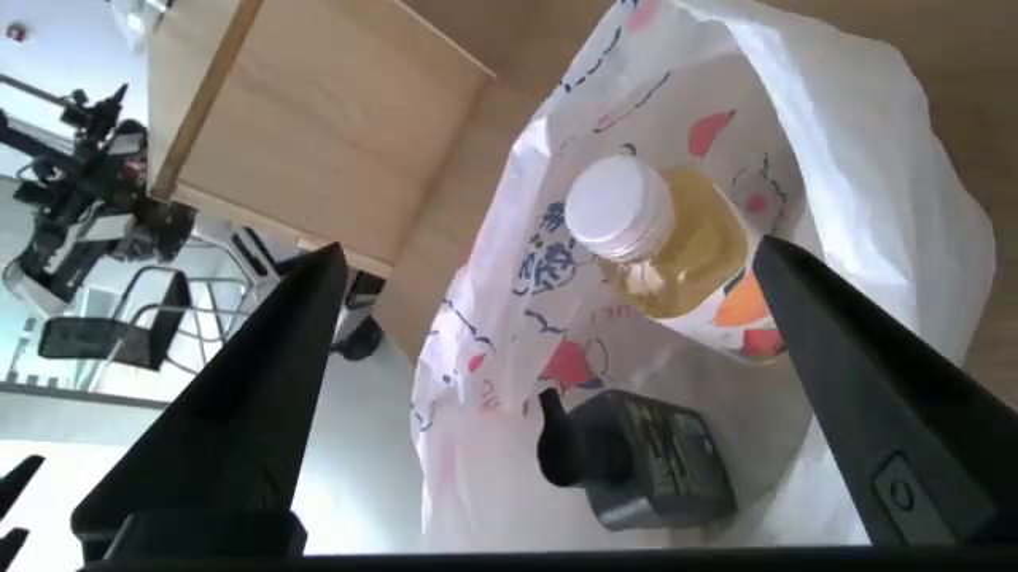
(1) What is the depth value of the white cap? Measure in inches.
Solution: It's roughly 7.7 inches from the lens.
(2) the white cap broader than 1 inch
Answer yes or no.
Solution: Yes
(3) Depth of the bag from the viewer? Measure in inches.
Solution: About 10.0 inches from the camera.
